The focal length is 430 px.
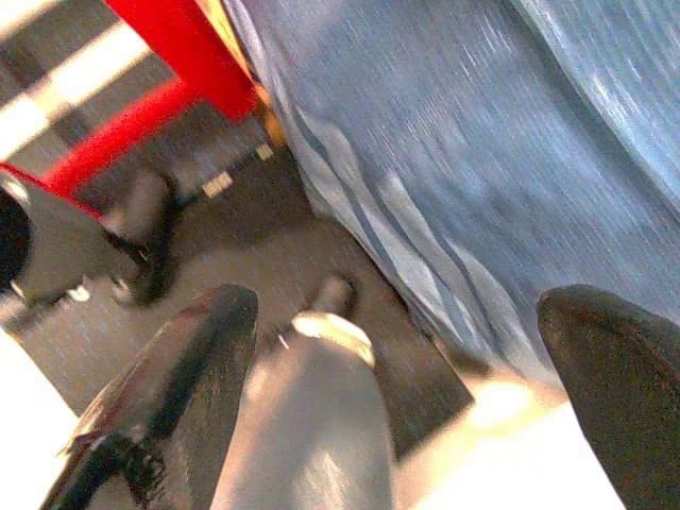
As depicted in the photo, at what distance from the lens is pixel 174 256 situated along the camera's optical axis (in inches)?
24.41

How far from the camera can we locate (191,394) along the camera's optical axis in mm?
63

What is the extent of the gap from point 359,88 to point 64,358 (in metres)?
0.634

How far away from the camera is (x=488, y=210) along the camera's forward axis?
0.193m

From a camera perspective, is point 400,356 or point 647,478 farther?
point 400,356

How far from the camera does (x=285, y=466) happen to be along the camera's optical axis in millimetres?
125

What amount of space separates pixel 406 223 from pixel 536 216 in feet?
0.365

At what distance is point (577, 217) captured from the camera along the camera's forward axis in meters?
0.158

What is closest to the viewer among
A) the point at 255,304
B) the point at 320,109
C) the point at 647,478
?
the point at 647,478

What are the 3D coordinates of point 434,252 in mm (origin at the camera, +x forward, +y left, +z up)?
(283, -61, -1)

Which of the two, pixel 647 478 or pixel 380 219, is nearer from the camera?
pixel 647 478

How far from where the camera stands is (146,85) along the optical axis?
1.939 feet

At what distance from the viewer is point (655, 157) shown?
0.119 meters

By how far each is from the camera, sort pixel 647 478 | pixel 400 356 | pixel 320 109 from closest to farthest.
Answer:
pixel 647 478, pixel 320 109, pixel 400 356

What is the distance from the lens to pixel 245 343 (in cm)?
9.2

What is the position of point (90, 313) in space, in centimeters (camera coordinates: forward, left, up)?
(62.4, 36.4, -9.3)

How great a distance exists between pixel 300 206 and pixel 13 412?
53.0 centimetres

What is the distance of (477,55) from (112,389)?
148 mm

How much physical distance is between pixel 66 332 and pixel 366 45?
2.084 ft

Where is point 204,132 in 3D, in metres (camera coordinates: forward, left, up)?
(0.606, 0.192, 0.167)

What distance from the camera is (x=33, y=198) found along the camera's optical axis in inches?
13.11

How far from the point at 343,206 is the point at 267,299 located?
307mm

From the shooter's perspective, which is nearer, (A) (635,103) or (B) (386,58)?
(A) (635,103)
